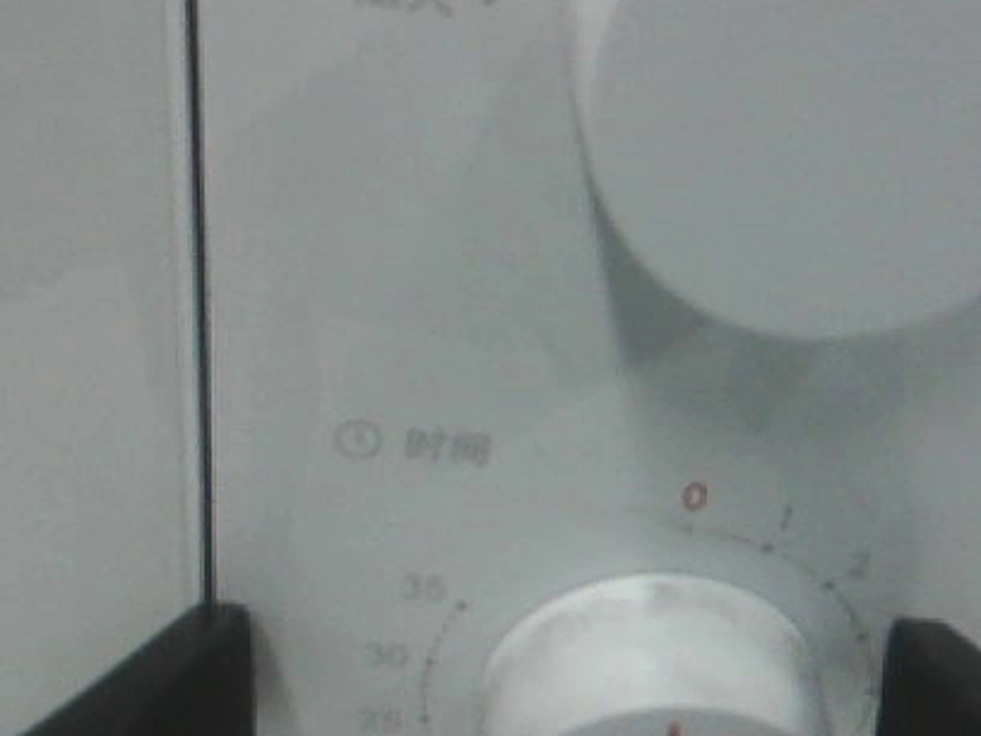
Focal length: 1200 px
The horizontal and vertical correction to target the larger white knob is 0.017 m to the right and 0.063 m up.
